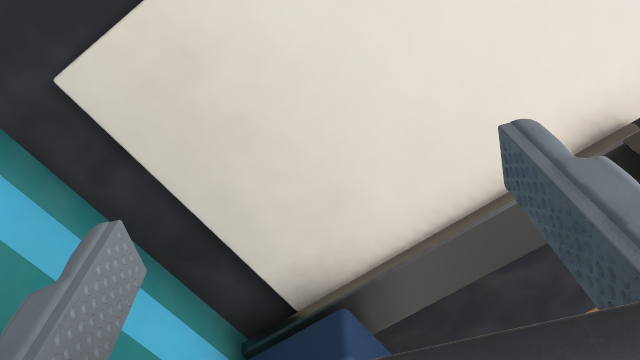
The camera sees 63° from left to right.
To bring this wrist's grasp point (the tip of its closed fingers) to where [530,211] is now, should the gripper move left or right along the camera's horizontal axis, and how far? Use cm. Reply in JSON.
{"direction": "right", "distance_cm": 5.6}

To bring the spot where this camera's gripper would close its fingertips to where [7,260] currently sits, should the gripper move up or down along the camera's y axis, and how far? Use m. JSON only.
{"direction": "down", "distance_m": 0.034}

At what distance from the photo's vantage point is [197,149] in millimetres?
306

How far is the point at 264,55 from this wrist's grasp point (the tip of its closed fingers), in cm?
14.8

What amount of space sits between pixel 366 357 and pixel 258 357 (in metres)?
0.078

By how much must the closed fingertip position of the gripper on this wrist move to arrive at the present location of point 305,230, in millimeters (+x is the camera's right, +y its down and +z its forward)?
(-7, 27, 186)

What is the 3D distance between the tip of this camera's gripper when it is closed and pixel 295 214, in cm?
18.0

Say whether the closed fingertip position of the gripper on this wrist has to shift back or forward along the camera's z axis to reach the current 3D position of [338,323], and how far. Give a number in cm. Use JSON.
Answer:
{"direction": "forward", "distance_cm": 17.0}

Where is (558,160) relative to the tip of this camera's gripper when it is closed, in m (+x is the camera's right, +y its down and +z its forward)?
(0.056, -0.011, -0.035)

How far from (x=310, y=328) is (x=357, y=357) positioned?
1.71 inches

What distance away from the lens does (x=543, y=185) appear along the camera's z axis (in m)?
0.117

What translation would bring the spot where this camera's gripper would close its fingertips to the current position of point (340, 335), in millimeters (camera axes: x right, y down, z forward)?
(15, 88, 161)

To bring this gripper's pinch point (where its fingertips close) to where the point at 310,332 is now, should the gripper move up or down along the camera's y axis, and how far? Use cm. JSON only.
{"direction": "down", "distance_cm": 9.2}

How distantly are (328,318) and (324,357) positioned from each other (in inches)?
1.14

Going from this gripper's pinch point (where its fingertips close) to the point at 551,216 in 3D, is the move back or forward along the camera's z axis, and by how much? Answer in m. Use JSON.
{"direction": "back", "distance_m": 0.036}

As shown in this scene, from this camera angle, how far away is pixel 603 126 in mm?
306

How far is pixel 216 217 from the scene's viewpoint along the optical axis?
13.03 inches

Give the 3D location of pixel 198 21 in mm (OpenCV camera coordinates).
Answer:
(-63, -82, 268)

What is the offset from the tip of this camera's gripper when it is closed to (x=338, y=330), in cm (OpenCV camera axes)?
(1.4, 8.6, 16.5)

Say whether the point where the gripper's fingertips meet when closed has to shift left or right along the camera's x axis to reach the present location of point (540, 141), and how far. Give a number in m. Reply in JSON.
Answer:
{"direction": "right", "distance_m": 0.057}
